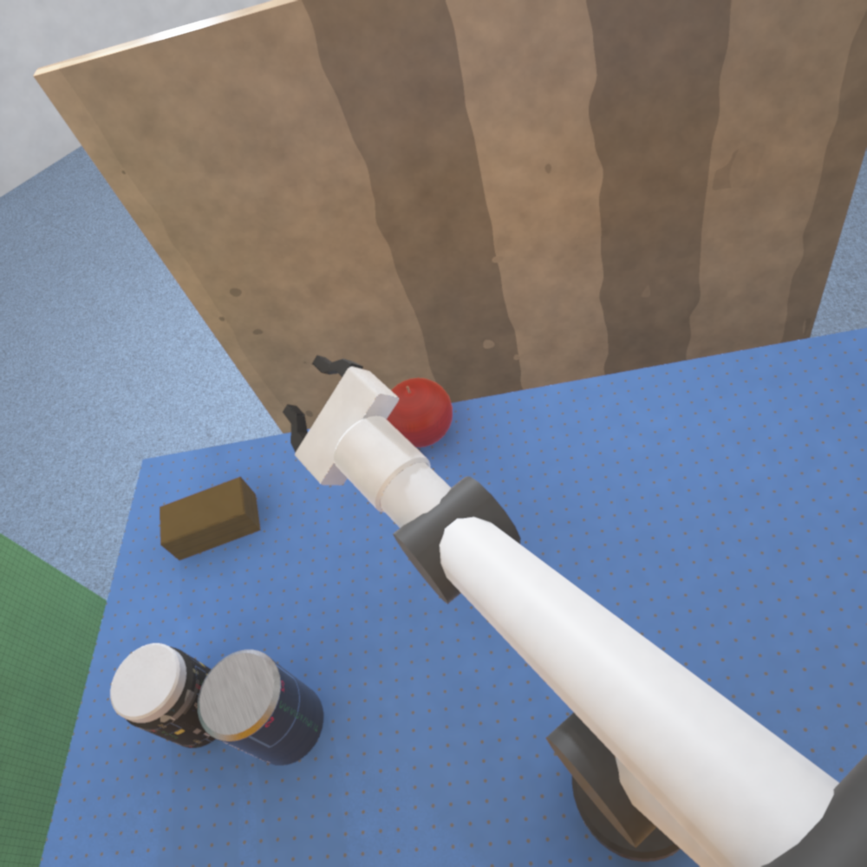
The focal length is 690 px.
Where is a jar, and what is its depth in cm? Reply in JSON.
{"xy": [161, 694], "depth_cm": 58.6}
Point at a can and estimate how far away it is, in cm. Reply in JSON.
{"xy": [260, 708], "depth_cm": 55.7}
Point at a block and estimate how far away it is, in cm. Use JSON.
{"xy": [209, 518], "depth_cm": 76.6}
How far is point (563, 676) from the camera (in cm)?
37.9
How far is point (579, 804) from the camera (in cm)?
53.3
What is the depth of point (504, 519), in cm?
56.3
